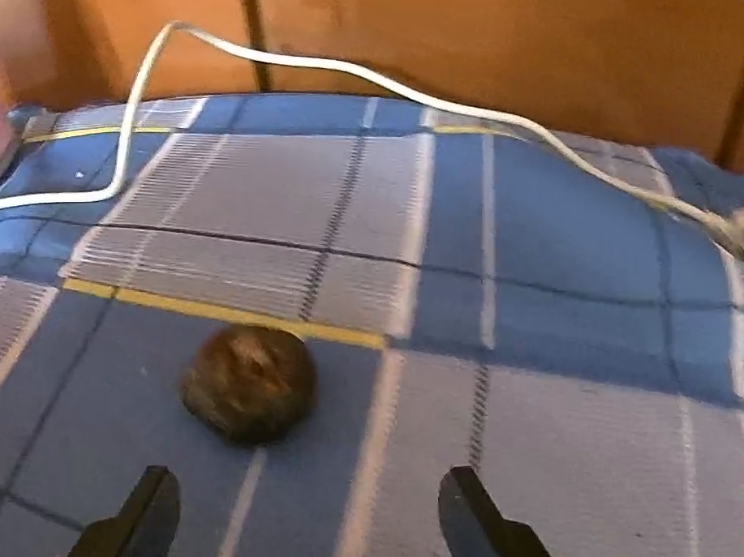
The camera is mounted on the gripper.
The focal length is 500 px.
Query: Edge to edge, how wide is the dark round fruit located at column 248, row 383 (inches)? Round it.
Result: 2 in
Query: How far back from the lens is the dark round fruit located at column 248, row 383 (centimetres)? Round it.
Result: 17 cm
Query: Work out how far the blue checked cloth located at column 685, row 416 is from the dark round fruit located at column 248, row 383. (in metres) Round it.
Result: 0.18 m
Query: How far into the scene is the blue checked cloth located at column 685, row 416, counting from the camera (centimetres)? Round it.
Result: 17 cm
